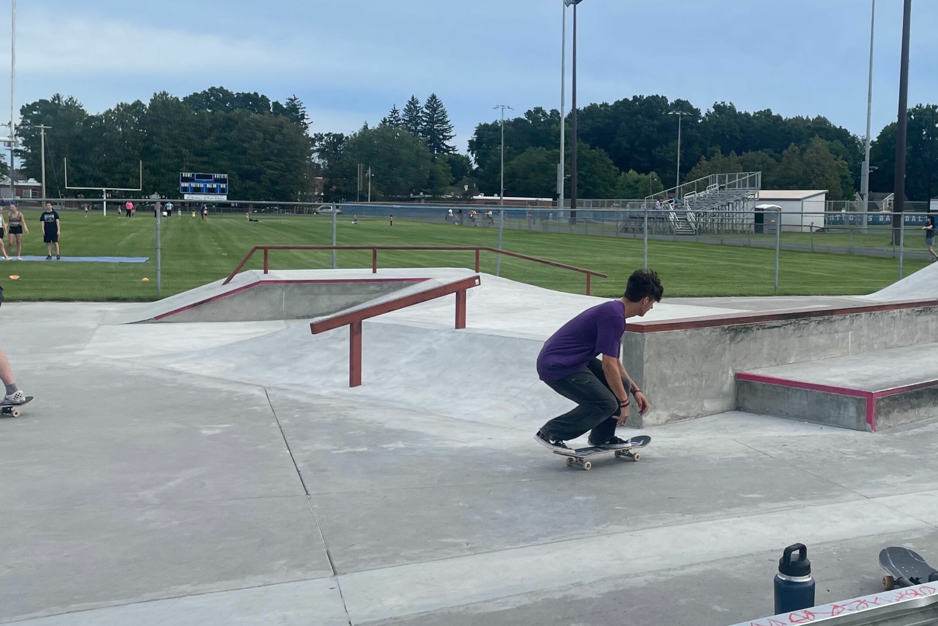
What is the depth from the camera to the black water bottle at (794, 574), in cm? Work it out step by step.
Opposite edges: (793, 543), (796, 610)
Actual size across the view ≈ 25.1 cm
Size in pixels = √((796 - 793)² + (610 - 543)²) = 67 px
Focal length ≈ 990 px
Distance = focal length · actual size / size in pixels = 990 · 25.1 / 67 = 370.9 cm
